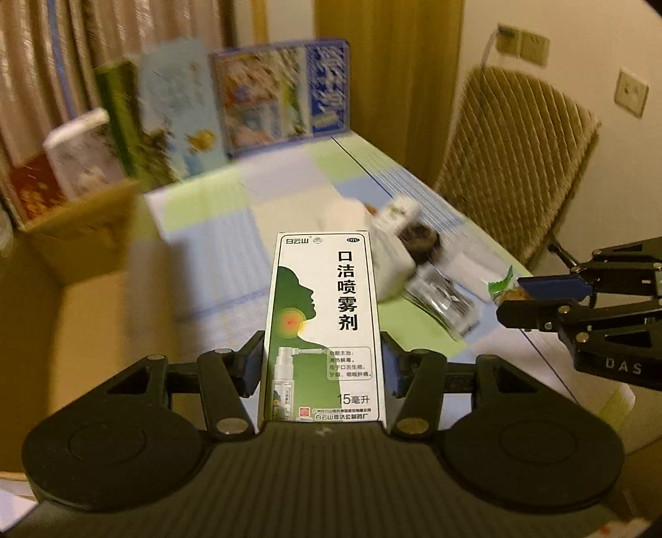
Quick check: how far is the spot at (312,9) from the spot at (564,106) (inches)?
The Euclidean distance from the spot at (312,9) to the spot at (564,106) measures 25.0in.
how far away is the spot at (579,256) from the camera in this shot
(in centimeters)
The spot at (579,256) is at a depth of 65.9cm.
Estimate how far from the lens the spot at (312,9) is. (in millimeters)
The camera is separated from the spot at (312,9) by 530mm.
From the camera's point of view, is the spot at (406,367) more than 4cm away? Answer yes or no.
Yes.
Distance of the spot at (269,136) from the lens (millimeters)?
The spot at (269,136) has a depth from the camera of 611mm.
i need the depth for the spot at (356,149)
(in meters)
The estimated depth of the spot at (356,149) from the camera is 0.623m.
